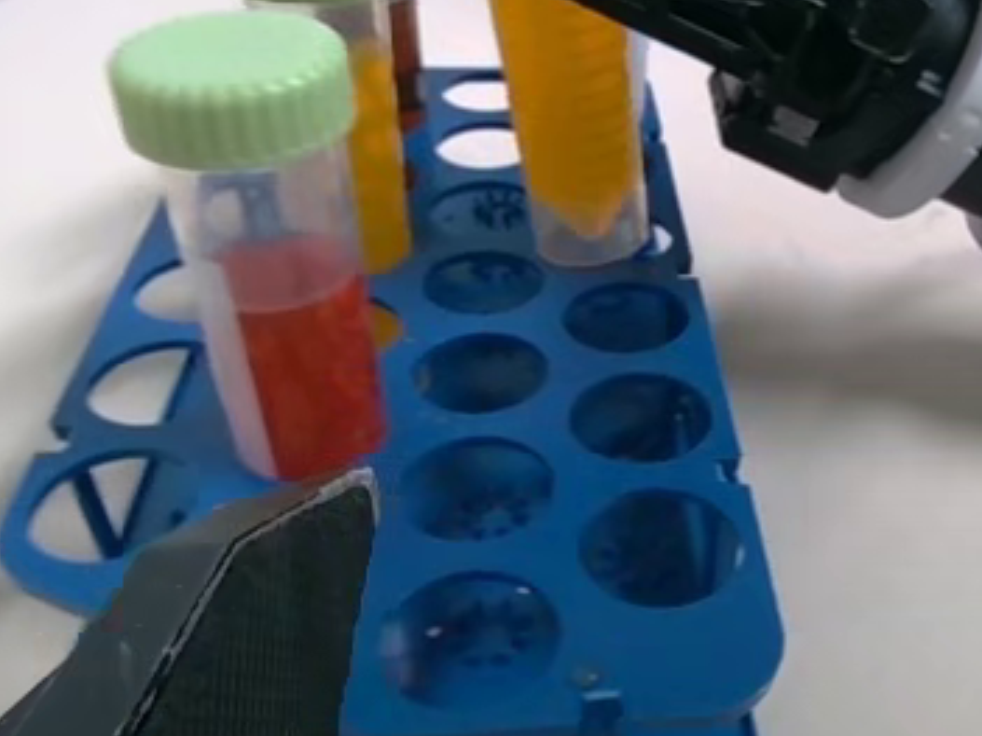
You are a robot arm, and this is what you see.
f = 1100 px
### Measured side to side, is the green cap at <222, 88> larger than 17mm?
Yep.

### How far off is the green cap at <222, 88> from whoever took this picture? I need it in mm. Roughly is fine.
Roughly 167mm.

